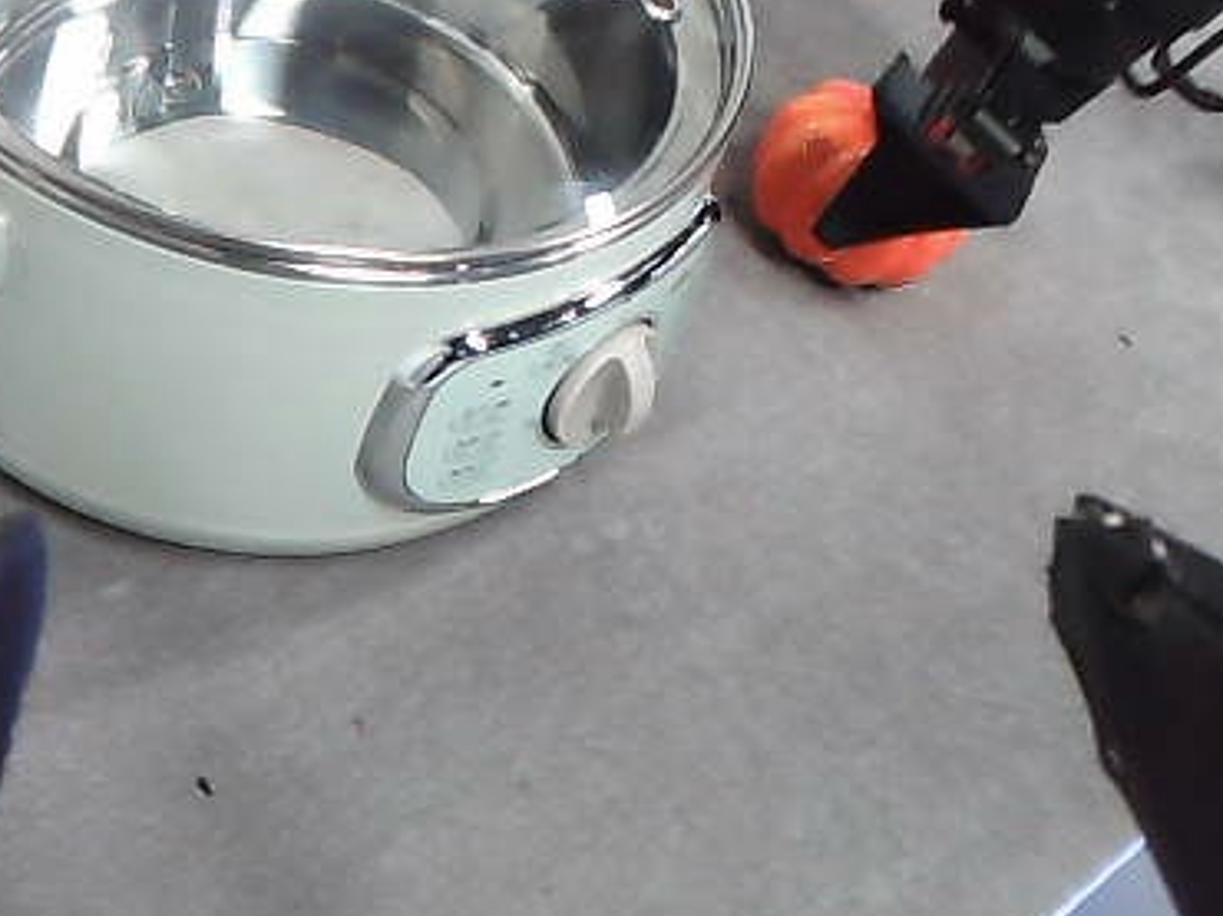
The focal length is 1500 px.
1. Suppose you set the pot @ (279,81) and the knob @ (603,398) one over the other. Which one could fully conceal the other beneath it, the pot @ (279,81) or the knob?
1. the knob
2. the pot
2
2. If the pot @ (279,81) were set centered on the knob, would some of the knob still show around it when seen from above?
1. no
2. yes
1
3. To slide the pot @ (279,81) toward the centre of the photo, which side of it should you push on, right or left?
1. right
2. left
2
